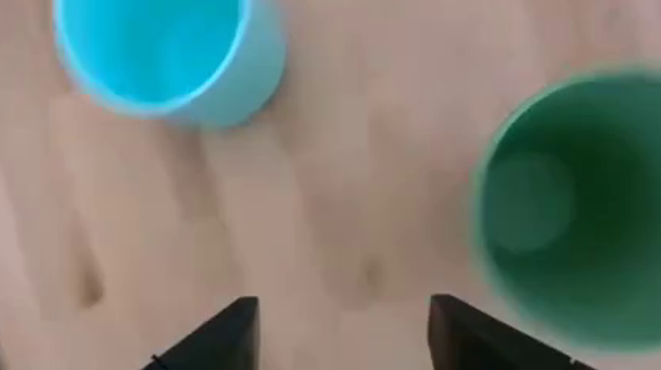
Using the usual image convention with the origin at the top-left corner, which has a greater row index: the green cup or the cyan mug?
[A] the green cup
[B] the cyan mug
A
After mirroring the image left-to-right, would the cyan mug sit to the left or right of the green cup?
[A] right
[B] left
A
Horizontally speaking, is the green cup between the cyan mug and the left edge of the image?
[A] yes
[B] no
B
